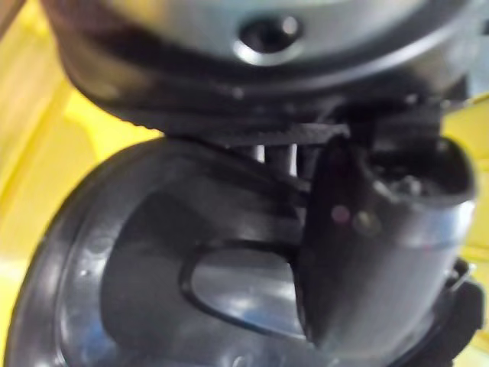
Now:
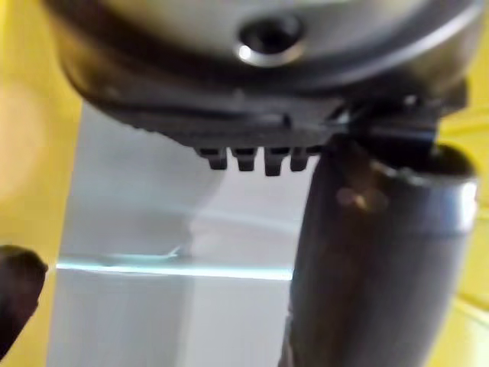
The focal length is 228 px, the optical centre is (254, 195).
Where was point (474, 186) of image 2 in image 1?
on the gripper
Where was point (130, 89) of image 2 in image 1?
on the gripper
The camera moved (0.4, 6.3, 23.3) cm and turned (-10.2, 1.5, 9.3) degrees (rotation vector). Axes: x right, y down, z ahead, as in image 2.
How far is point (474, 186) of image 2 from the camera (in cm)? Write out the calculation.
Same point in image 1: it moves with the camera, so can't triangulate
Depth by eye ≈ 3.7 cm
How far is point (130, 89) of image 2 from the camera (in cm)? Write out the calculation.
Same point in image 1: it moves with the camera, so can't triangulate
Depth by eye ≈ 4.7 cm
